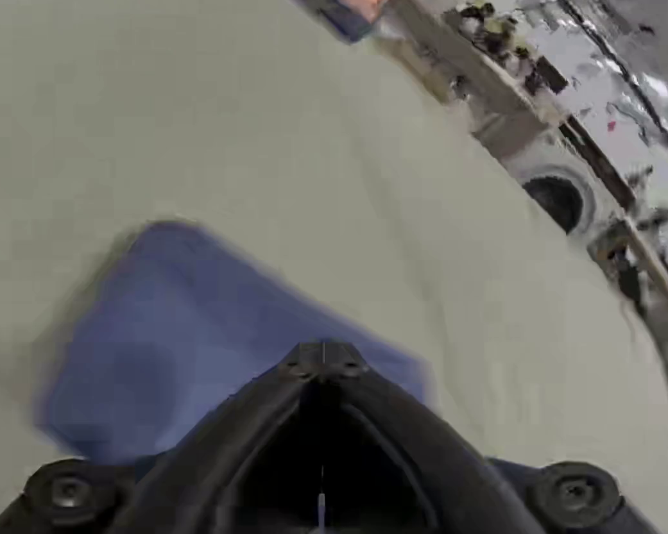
Q1. is the spot at (572, 165) closer than 220 centimeters to the camera
A1. yes

Q2. is the spot at (102, 105) closer than 20 centimeters to the camera
A2. no

Q3. is the spot at (260, 58) closer than 100 centimeters to the camera
A3. yes

Q4. is the spot at (86, 153) closer than 40 centimeters to the camera
A4. yes

Q5. is the spot at (218, 188) closer than 50 centimeters to the camera
A5. yes

Q6. is the spot at (471, 400) closer than 26 centimeters to the camera
A6. no

